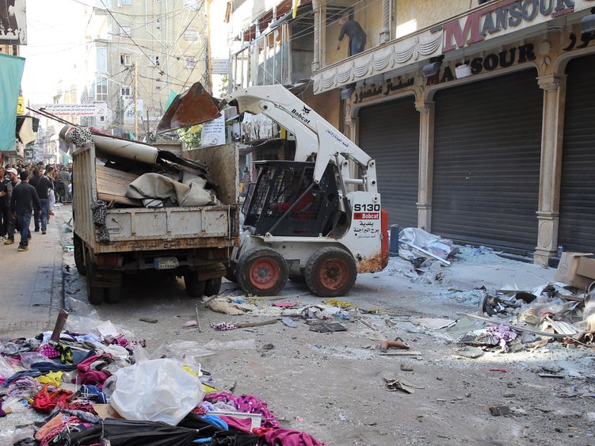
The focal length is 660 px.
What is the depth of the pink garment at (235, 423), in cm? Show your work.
Opposite edges: (218, 417), (252, 420)
Actual size ~ 25.2 cm
Size in pixels = sqrt((252 - 218)**2 + (420 - 417)**2) = 34 px
Depth = focal length * actual size / size in pixels = 660 * 25.2 / 34 = 489.2 cm
